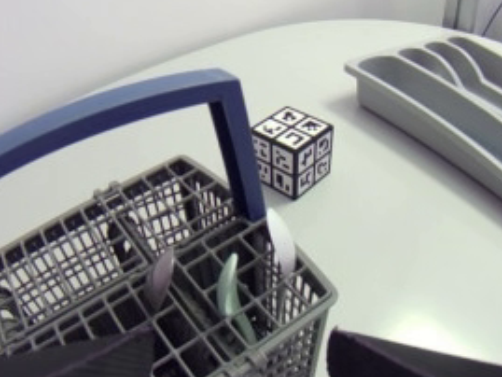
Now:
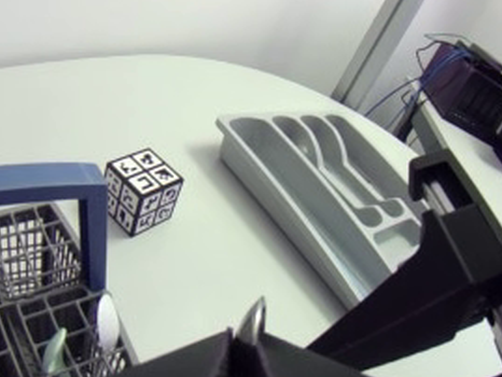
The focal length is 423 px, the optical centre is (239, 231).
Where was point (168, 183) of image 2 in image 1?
[319, 133]
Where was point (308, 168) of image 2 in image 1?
[452, 90]
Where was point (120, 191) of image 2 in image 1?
[270, 154]
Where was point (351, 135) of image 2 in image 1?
[479, 52]
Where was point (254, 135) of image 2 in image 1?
[387, 71]
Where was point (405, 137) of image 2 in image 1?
out of view
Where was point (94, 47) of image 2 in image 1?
[196, 39]
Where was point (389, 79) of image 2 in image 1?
out of view
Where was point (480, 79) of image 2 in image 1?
out of view
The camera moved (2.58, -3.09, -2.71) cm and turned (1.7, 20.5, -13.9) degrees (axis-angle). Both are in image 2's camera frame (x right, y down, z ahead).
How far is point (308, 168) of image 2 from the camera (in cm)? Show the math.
Match in image 1: (452, 90)
Lens distortion: too large to triangulate
Depth by eye ~ 56.6 cm
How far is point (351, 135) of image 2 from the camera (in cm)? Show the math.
Match in image 1: (479, 52)
Lens distortion: too large to triangulate
Depth by eye ~ 71.7 cm
